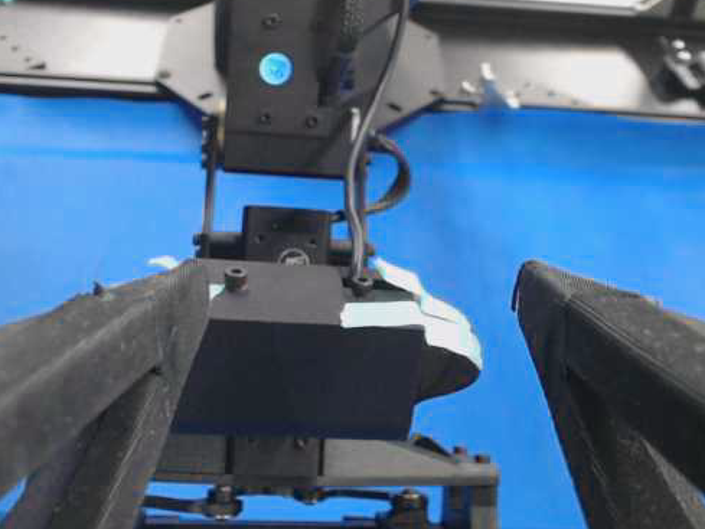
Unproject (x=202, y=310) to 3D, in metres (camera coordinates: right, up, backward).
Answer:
(-0.027, -0.008, -0.164)

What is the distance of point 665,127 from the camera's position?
60.5 centimetres

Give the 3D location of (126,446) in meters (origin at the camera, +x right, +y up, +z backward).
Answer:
(-0.033, -0.027, -0.135)

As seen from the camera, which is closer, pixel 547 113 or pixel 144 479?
pixel 144 479

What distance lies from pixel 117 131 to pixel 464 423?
0.298m

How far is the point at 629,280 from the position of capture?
53.0cm

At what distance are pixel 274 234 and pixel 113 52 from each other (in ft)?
1.441

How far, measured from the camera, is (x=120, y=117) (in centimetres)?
59.5

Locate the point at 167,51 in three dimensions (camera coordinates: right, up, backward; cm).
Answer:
(-12.6, 14.6, -62.6)

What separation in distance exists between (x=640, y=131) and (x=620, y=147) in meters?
0.017

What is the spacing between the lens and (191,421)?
0.744 feet

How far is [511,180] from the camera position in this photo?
1.934 feet

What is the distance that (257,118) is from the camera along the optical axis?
0.952 feet

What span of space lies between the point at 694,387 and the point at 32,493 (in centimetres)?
9.0

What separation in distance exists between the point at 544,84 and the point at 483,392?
30.9 cm

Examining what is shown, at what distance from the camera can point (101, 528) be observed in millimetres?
125

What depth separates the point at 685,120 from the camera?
624 millimetres

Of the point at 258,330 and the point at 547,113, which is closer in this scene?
the point at 258,330

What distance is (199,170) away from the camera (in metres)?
0.571

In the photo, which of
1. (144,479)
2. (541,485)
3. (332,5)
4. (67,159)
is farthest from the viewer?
(67,159)

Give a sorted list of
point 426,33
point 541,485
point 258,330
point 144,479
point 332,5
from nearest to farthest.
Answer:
1. point 144,479
2. point 258,330
3. point 332,5
4. point 541,485
5. point 426,33

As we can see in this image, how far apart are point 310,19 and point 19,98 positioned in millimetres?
381

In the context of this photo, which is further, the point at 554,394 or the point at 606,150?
the point at 606,150
